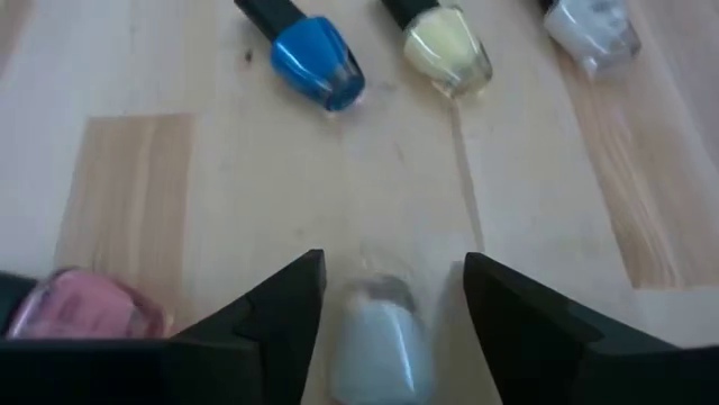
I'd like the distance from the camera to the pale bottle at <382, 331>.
4.0 inches

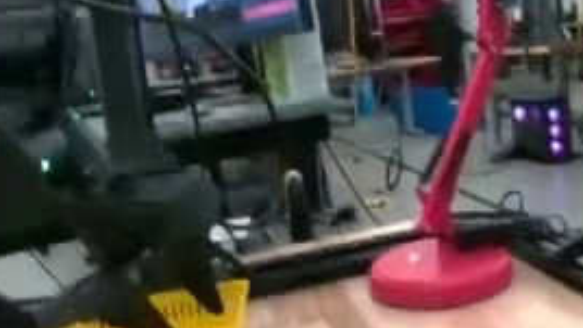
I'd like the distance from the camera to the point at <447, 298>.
25.2 inches

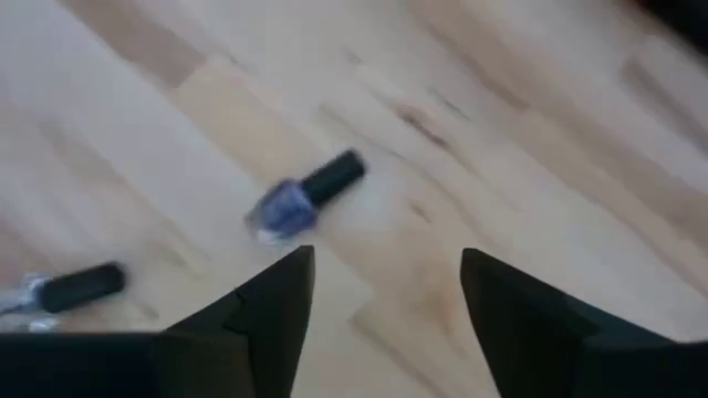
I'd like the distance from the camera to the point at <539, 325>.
2.7 inches

